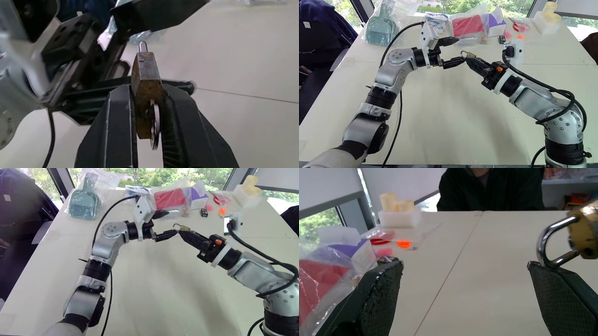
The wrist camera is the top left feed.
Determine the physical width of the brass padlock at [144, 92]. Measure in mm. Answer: I'd say 11mm.
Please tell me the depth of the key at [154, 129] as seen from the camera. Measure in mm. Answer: Looks like 81mm.
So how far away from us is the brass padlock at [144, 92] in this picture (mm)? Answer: Approximately 86mm.
